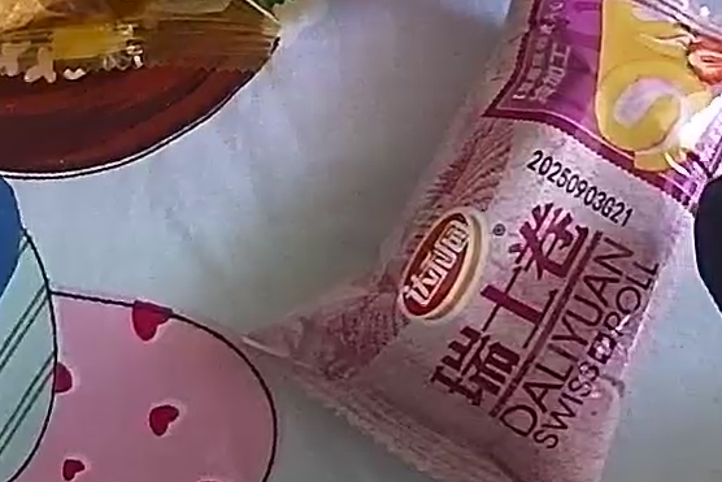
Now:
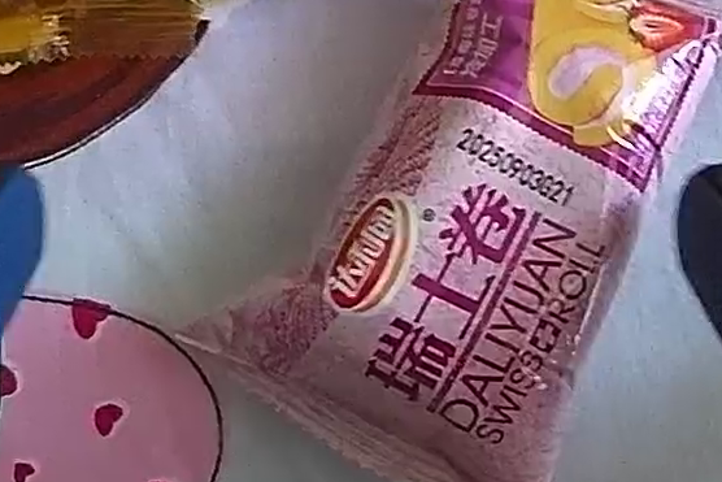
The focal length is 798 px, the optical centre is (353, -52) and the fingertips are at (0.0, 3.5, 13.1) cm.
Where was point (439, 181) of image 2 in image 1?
[510, 199]
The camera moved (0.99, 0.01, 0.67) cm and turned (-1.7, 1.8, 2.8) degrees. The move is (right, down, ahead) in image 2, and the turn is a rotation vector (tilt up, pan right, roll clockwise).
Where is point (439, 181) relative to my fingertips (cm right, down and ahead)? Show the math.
Same point in image 1: (510, 199)
Lens distortion: too large to triangulate
Depth by eye ≈ 11.2 cm
Right of the camera = (x - centre x) × depth / focal length = (439 - 353) × 11.2 / 798 = 1.2 cm
Down from the camera = (y - centre y) × depth / focal length = (181 - (-52)) × 11.2 / 798 = 3.3 cm
From the fingertips = (right, down, depth) - fingertips = (1.2, 3.3, 11.2) - (0.0, 3.5, 13.1) = (1.2, -0.2, -1.9) cm
Would closing now pinch that exact spot? yes
